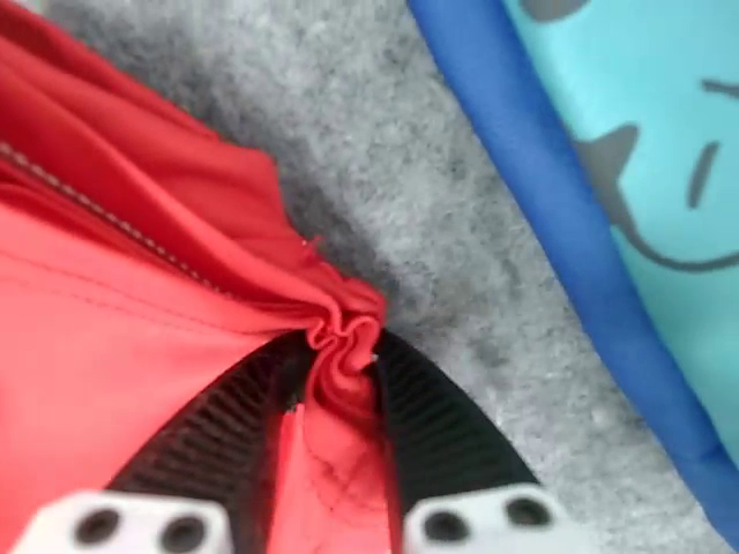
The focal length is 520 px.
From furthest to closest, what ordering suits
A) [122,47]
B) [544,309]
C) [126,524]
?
[544,309], [122,47], [126,524]

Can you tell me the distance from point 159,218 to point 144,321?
2.7 cm

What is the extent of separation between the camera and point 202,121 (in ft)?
0.327

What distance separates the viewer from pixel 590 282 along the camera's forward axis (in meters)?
0.098

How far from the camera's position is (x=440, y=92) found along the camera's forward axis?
0.313ft

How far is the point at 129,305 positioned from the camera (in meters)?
0.109

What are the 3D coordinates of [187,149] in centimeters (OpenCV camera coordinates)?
(-3.1, -2.2, 9.4)

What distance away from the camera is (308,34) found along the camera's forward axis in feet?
0.301

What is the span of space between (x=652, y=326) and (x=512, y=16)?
6.1cm

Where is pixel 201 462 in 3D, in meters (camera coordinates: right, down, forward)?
(-0.027, 0.032, 0.087)

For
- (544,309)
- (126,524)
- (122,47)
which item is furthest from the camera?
(544,309)

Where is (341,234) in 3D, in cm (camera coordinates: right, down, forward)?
(-0.4, -0.8, 11.0)

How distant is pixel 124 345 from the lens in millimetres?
117

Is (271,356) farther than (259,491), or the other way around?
(271,356)

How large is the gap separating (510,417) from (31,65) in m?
0.124

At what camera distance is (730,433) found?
0.094 metres

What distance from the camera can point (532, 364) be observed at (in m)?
0.124

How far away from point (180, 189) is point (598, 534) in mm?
148

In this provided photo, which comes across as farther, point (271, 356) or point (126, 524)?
point (271, 356)

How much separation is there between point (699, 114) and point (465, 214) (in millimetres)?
45

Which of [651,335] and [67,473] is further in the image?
[67,473]

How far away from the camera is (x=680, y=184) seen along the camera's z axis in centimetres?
7.1
